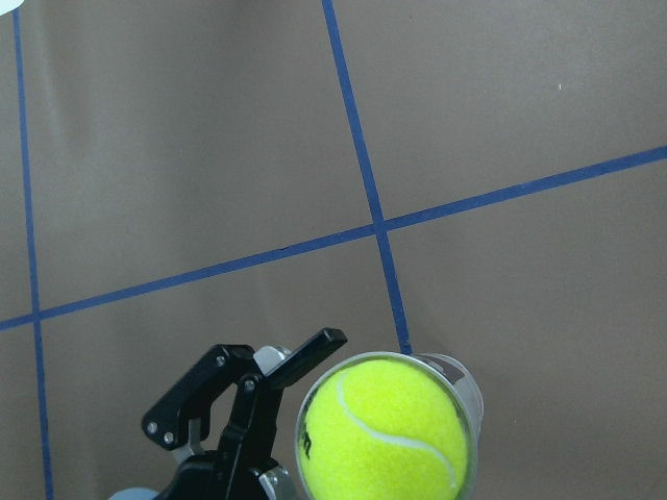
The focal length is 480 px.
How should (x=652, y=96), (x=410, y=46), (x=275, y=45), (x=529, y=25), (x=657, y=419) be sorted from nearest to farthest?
(x=657, y=419) → (x=652, y=96) → (x=529, y=25) → (x=410, y=46) → (x=275, y=45)

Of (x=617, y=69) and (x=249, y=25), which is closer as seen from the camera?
(x=617, y=69)

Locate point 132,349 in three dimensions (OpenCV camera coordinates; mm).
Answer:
(-207, 104, 495)

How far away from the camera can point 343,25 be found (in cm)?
46.7

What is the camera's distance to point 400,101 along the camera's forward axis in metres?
0.440

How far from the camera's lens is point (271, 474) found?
24.7 centimetres

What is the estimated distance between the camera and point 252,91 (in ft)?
1.605

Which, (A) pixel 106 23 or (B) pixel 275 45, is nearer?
(B) pixel 275 45

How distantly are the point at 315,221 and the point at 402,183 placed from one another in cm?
8.8

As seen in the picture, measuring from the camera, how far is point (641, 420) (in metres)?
0.354

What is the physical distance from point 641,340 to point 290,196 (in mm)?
315

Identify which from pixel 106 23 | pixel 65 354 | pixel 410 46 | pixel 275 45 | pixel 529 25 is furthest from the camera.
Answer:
pixel 106 23

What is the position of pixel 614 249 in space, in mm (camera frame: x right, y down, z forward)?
(218, 1, 373)

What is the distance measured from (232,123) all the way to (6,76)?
33.9 centimetres

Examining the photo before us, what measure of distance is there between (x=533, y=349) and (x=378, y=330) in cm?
12.5

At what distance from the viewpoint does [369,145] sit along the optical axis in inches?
17.50

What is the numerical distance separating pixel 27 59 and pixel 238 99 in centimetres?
31.0

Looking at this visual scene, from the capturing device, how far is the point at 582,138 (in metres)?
0.390

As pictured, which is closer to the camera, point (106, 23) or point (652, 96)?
point (652, 96)

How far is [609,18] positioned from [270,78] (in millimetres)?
305

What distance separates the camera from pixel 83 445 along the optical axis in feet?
1.637

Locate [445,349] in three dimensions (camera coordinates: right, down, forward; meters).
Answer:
(0.093, 0.085, 0.402)

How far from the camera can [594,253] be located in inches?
14.84
